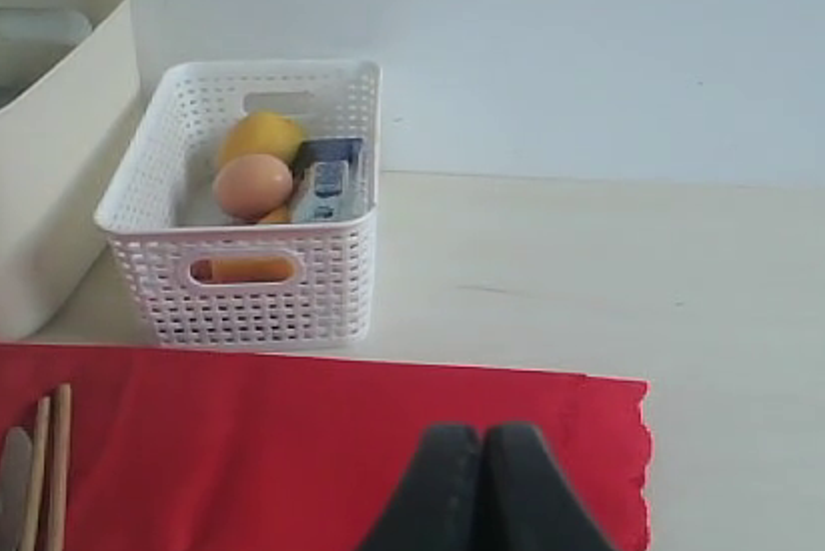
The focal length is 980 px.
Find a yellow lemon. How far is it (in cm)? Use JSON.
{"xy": [263, 131], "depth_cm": 66.5}
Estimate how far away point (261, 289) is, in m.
0.54
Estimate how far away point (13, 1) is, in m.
0.69
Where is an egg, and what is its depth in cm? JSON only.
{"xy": [253, 185], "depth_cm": 62.4}
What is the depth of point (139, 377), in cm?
52.4
